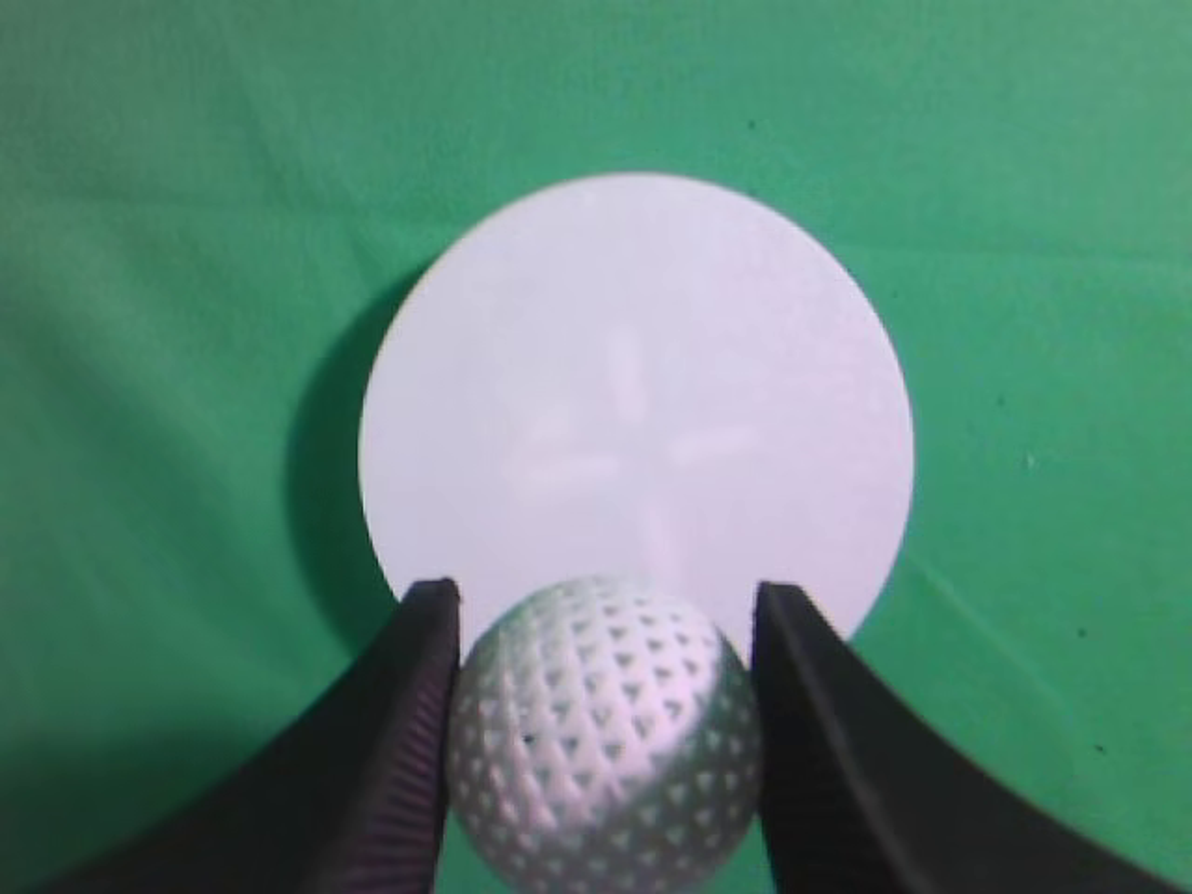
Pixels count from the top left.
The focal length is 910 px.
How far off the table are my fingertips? ~8.4 cm.
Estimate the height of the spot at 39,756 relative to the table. ~0.0 cm.
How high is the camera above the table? ~20.6 cm.
